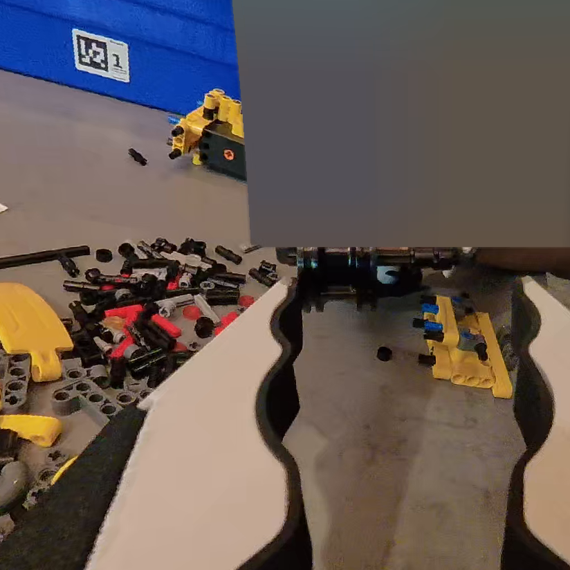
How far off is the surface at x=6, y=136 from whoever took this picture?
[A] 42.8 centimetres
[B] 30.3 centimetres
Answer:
[A] 42.8 centimetres
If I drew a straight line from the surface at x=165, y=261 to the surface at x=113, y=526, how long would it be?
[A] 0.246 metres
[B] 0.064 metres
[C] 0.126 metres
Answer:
[A] 0.246 metres
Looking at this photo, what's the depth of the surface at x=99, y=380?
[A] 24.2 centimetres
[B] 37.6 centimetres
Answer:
[A] 24.2 centimetres
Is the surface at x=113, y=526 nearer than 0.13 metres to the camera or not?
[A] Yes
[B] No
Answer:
[A] Yes
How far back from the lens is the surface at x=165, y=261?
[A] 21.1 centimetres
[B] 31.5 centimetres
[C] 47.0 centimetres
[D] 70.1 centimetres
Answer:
[B] 31.5 centimetres
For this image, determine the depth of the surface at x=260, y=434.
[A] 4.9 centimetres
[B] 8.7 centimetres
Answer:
[B] 8.7 centimetres
